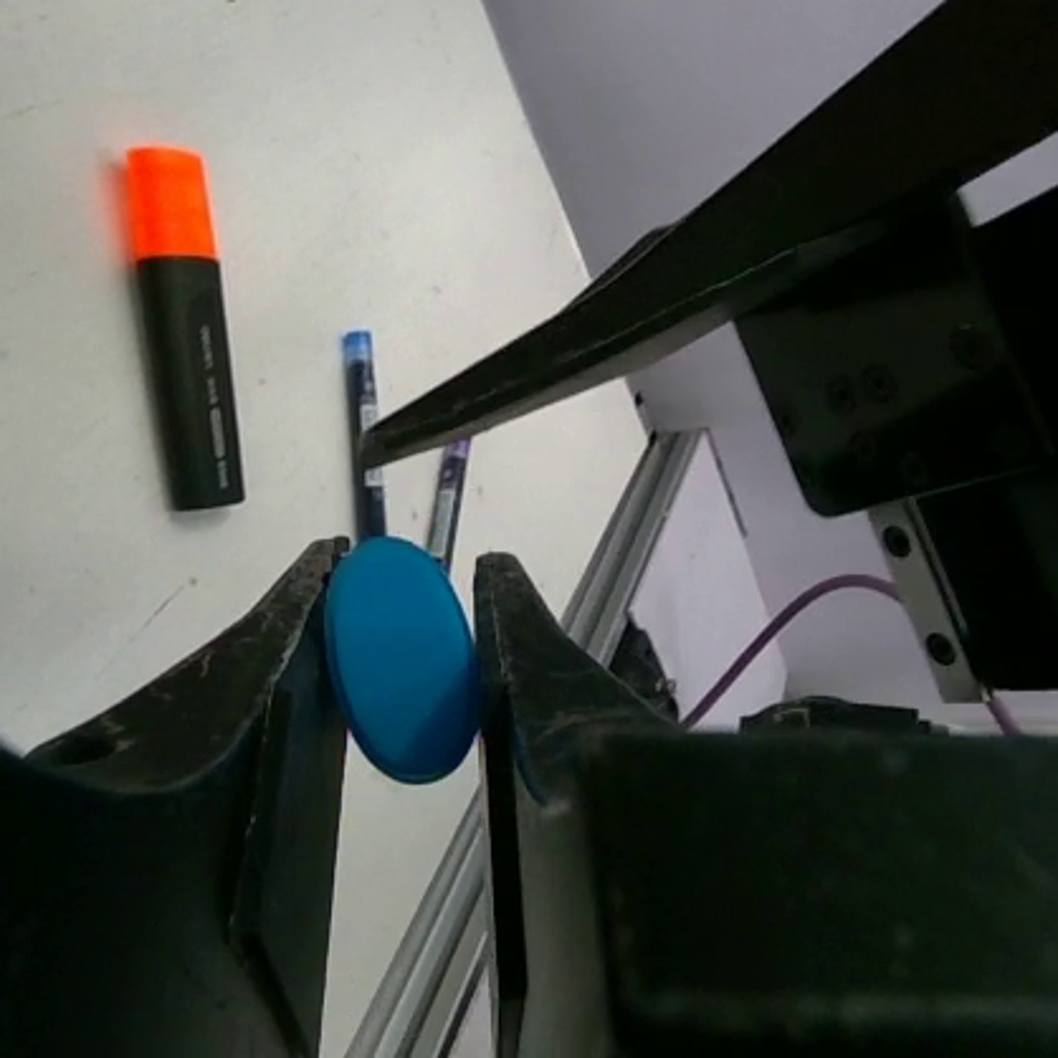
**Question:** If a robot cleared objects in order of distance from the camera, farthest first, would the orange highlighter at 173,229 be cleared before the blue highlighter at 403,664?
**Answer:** yes

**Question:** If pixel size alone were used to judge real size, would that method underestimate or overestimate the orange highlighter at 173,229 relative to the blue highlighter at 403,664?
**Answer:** underestimate

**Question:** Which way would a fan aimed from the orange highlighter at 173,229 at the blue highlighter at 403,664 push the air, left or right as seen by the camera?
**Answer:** right

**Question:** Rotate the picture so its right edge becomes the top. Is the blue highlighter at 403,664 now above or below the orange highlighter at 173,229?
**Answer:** above

